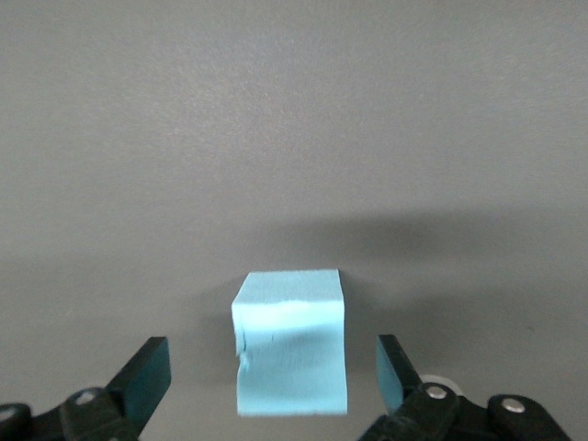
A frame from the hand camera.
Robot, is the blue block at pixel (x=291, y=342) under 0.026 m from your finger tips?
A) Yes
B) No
A) Yes
